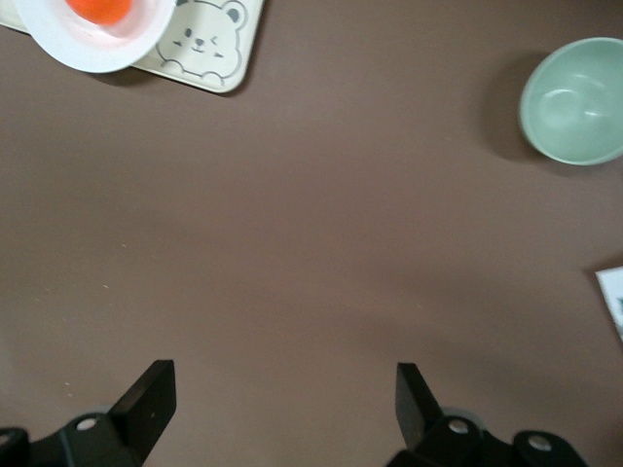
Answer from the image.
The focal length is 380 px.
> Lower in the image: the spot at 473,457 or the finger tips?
The spot at 473,457.
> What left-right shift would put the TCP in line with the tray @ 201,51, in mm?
Left by 128 millimeters.
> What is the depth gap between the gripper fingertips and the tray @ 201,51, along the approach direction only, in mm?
About 344 millimeters.
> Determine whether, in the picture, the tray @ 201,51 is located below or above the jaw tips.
Above.
